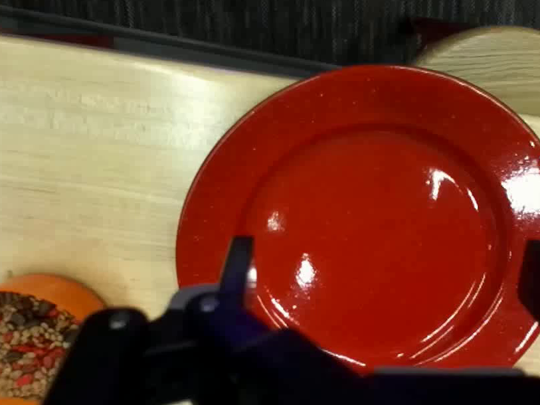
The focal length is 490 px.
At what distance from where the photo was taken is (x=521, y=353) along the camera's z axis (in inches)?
13.05

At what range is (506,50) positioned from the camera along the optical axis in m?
0.59

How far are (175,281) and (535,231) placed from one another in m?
0.25

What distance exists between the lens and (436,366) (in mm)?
348

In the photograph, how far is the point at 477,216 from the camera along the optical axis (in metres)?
0.32

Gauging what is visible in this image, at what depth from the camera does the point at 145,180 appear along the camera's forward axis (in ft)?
1.10

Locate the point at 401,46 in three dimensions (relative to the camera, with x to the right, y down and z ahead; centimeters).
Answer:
(32.4, -38.5, 118.2)

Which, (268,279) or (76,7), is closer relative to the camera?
(268,279)

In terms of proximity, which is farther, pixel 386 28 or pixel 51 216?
pixel 386 28

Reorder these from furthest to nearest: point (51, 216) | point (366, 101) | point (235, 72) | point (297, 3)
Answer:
point (297, 3) > point (51, 216) > point (235, 72) > point (366, 101)

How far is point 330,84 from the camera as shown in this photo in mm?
292

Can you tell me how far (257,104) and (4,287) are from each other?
0.657 feet

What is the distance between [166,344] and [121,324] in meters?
0.01

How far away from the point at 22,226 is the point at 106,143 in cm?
8.7

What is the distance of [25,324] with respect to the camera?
34.8 cm

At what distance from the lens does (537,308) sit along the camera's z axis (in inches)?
5.69

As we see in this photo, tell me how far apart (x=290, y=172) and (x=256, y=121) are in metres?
0.04

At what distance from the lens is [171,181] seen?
0.33m

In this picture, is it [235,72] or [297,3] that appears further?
[297,3]

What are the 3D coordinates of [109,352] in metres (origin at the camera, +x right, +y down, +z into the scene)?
(-0.031, 0.029, 0.097)

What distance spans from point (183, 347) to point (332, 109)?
0.22 m

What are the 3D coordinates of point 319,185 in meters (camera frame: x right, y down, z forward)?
(0.034, -0.011, 0.325)

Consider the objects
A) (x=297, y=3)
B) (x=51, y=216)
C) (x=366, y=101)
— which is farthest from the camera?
(x=297, y=3)
